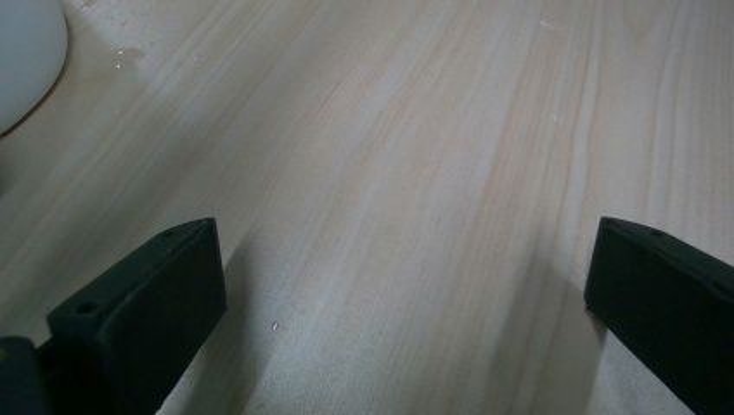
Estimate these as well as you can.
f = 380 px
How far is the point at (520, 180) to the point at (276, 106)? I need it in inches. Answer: Close to 3.2 inches.
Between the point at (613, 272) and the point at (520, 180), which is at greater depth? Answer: It would be the point at (520, 180).
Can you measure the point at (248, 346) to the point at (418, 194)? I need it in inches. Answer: It's about 2.4 inches.
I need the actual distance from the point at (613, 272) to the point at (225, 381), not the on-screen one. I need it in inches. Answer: It comes to 3.5 inches.
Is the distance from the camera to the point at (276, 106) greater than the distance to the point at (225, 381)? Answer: yep
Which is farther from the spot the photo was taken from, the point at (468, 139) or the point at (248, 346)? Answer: The point at (468, 139) is further.
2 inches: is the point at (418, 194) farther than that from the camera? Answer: yep
